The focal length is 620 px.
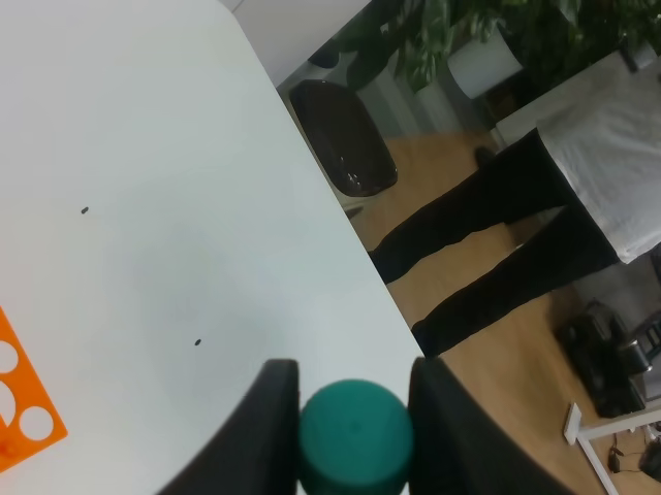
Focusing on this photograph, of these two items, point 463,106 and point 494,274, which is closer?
point 494,274

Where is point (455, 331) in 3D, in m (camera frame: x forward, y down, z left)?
(1.729, 0.222, -0.330)

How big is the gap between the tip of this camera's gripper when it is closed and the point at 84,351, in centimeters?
31.8

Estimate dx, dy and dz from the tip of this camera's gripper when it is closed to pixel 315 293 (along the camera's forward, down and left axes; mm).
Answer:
(494, 12, 24)

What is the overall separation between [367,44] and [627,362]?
2279 mm

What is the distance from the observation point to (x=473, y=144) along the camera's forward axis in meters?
3.451

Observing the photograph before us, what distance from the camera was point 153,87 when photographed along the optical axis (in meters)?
0.567

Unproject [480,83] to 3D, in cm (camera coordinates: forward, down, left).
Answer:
(363.8, -97.3, -83.5)

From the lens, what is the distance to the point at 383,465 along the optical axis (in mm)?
103

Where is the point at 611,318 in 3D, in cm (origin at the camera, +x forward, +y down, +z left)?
(321.0, 34.0, -140.0)

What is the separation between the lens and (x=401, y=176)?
250.7 centimetres

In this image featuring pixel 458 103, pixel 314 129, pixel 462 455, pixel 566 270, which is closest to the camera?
pixel 462 455

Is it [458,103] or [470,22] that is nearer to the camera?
[470,22]

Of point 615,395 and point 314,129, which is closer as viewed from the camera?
point 314,129

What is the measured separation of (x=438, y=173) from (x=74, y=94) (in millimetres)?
2463

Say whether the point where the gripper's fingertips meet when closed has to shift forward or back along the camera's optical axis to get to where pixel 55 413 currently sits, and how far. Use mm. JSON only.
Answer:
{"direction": "forward", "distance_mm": 200}

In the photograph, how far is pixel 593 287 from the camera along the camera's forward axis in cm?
339.7

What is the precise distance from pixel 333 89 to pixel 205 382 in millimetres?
1044

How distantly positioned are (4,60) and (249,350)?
278 millimetres

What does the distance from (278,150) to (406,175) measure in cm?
191.0

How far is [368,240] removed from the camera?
2061mm

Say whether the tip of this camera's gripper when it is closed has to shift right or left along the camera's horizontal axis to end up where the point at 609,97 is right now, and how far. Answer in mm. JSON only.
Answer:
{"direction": "right", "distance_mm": 588}

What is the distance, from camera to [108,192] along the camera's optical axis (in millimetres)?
470

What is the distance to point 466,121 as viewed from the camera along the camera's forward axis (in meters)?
3.562

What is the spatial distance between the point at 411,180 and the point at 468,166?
2.493 ft

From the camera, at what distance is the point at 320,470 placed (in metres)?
0.101

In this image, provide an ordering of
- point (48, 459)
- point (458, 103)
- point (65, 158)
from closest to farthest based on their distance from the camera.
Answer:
1. point (48, 459)
2. point (65, 158)
3. point (458, 103)
